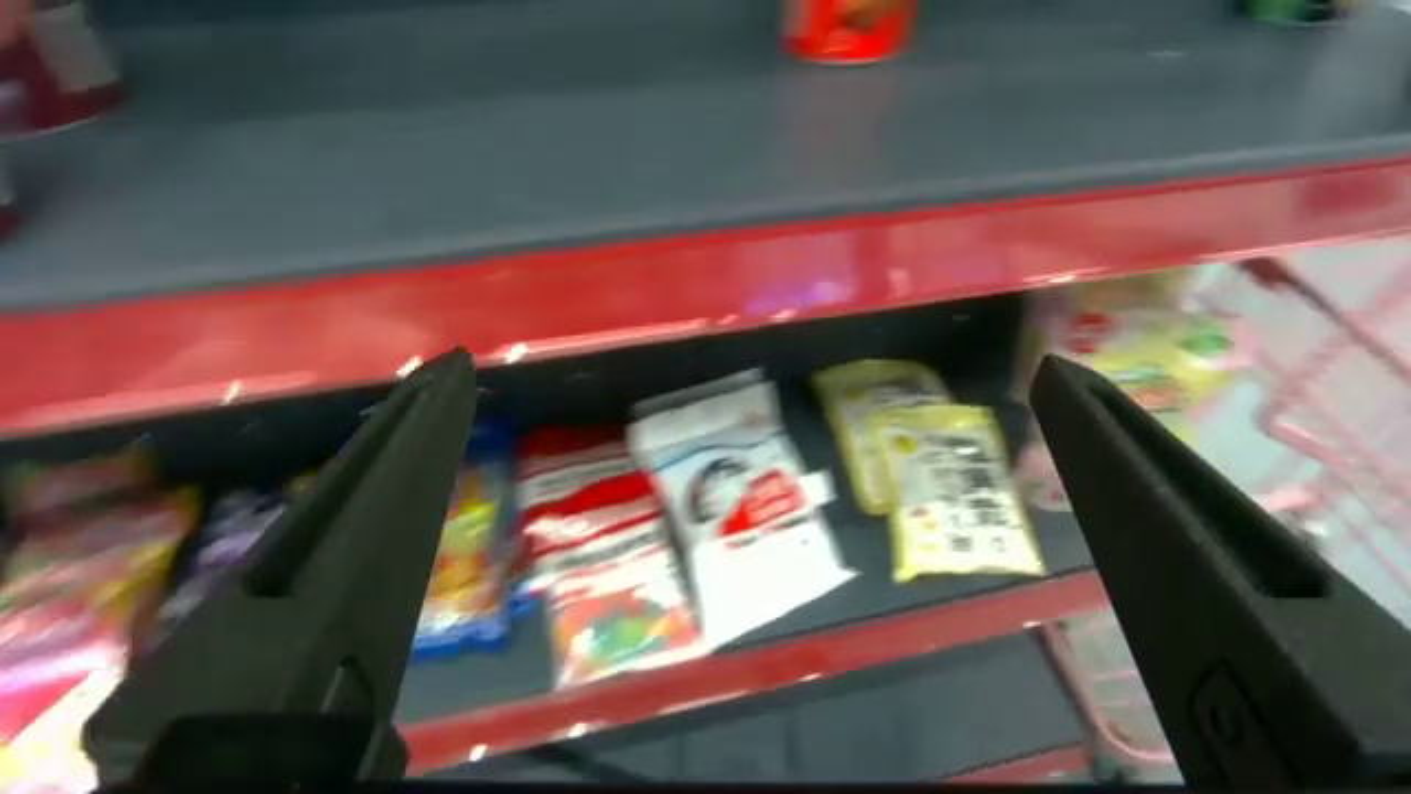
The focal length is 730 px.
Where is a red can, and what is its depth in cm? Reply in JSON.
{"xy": [841, 31], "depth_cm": 40.6}
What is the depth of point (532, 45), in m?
0.437
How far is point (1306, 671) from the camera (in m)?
0.066
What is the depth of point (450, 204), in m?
0.307
